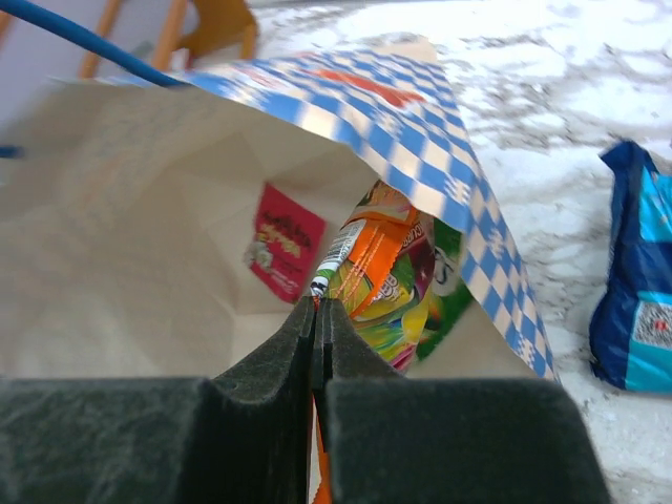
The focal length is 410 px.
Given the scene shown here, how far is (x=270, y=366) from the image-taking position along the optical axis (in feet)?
0.277

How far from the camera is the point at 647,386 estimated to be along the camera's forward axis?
283 millimetres

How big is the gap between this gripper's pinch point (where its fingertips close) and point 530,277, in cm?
28.3

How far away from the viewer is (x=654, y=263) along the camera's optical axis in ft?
0.911

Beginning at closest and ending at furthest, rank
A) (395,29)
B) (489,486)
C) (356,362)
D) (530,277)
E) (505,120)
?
(489,486)
(356,362)
(530,277)
(505,120)
(395,29)

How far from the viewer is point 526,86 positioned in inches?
17.94

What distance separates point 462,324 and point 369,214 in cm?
22.2

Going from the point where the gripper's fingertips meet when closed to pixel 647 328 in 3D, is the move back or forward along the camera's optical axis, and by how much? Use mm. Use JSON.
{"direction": "forward", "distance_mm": 127}

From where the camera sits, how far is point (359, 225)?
0.182m

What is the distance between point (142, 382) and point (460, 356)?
1.172 feet

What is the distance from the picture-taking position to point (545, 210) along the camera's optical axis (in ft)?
1.273

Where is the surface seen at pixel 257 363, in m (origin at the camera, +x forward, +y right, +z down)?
(0.086, -0.017, 0.023)

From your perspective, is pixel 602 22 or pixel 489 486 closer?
pixel 489 486

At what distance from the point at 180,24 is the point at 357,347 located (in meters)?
0.514

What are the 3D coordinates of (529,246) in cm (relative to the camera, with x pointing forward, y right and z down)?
(38.0, 17.7, -0.7)

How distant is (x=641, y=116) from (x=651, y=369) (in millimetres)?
254

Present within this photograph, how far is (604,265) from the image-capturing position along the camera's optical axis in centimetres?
35.0

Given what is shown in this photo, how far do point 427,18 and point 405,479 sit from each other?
2.098 feet

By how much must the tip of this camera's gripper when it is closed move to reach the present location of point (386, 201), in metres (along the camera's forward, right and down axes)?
(0.044, 0.030, -0.043)

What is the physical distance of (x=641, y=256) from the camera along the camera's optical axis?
0.283 metres

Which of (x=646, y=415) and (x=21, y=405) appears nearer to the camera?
(x=21, y=405)

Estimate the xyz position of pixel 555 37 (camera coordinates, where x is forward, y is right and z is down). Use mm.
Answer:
(470, 251, -249)

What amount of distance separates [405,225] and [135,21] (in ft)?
1.786

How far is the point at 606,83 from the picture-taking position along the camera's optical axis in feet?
1.385

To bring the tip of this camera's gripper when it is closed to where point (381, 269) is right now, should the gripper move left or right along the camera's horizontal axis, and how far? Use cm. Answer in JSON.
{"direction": "right", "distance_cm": 2.5}

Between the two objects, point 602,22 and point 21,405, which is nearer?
point 21,405

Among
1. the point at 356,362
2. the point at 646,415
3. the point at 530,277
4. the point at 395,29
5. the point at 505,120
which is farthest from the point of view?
the point at 395,29
